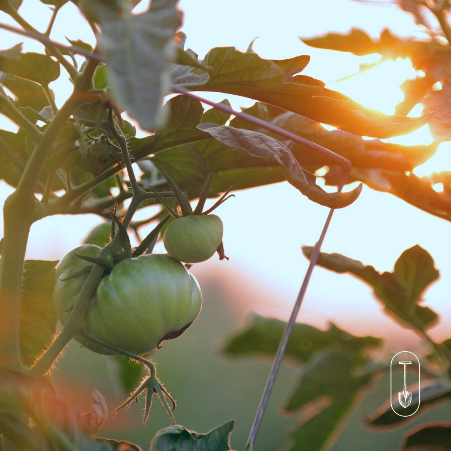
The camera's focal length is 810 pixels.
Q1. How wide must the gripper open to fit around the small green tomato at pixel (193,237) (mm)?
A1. roughly 36 mm

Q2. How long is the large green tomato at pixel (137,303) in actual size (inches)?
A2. roughly 3.3 in

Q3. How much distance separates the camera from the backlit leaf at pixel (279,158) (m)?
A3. roughly 0.443 m

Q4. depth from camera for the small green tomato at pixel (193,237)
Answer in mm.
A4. roughly 468 mm

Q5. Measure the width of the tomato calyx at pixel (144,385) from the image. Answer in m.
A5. roughly 0.036 m

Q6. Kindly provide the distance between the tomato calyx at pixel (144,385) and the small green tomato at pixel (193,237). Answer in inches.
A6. roughly 3.5 in

